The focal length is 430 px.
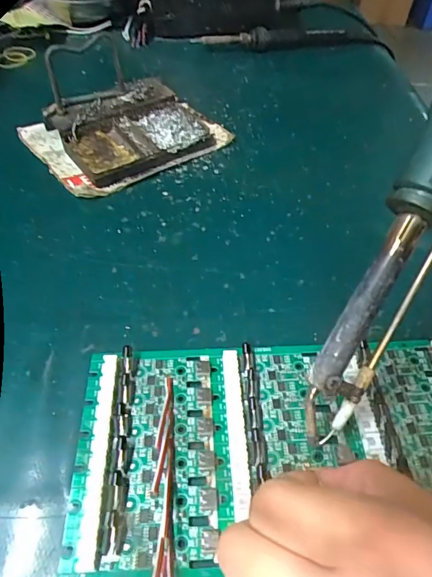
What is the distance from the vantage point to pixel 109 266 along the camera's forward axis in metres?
0.280

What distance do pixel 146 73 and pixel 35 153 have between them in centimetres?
17.2

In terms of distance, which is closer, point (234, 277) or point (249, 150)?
point (234, 277)

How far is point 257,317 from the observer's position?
0.847 ft

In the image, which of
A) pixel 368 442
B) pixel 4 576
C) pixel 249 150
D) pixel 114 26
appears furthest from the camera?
pixel 114 26

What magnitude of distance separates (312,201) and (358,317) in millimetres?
168

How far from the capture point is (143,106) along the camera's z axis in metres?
0.381

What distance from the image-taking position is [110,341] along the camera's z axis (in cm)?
24.4

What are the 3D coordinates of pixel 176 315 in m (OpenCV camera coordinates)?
(-0.023, 0.016, 0.258)

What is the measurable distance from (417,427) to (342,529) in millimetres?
107

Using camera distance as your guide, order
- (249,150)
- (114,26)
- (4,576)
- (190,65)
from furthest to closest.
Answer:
1. (114,26)
2. (190,65)
3. (249,150)
4. (4,576)

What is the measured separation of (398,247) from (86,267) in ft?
0.621

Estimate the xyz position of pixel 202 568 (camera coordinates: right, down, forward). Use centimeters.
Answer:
(-0.5, 11.1, 17.1)

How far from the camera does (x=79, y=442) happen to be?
20.4 centimetres

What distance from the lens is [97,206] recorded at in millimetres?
321

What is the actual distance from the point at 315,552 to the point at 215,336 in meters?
0.137

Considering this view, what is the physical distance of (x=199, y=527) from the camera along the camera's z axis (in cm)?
18.1

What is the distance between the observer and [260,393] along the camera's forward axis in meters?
0.222

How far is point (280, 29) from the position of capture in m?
0.500

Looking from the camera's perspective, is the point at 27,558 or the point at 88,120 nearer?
the point at 27,558

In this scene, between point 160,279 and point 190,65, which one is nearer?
point 160,279

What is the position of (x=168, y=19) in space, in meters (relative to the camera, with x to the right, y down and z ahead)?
(-0.056, -0.314, 0.505)

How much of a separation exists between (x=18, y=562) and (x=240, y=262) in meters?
0.195
